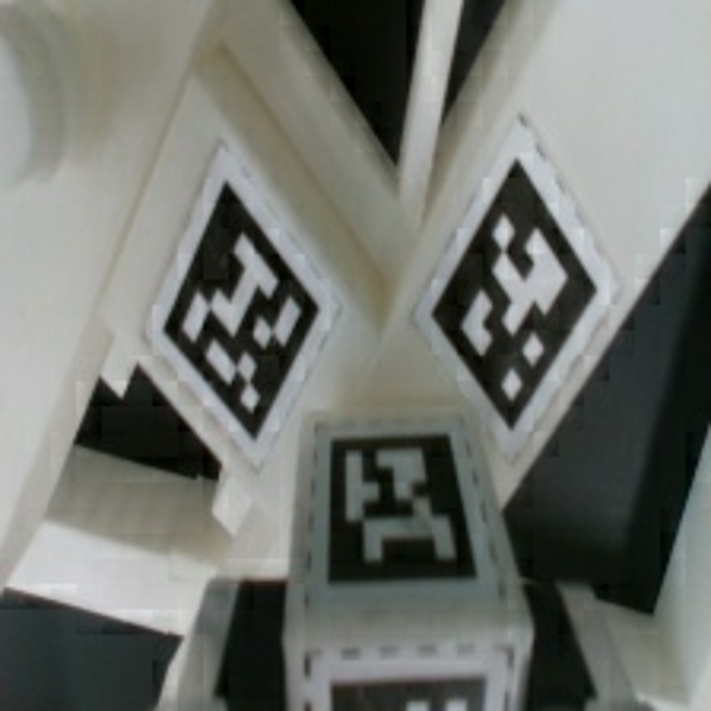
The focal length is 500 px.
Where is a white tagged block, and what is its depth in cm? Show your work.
Location: (404, 595)
Edges: (293, 563), (512, 563)
Apparent size = 512 − 293 = 219 px
Actual size ≈ 2.8 cm
Distance from the camera = focal length × actual size ÷ apparent size = 500 × 2.8 ÷ 219 = 6.4 cm
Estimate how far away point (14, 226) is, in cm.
8.4
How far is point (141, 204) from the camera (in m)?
0.084
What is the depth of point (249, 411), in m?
0.092
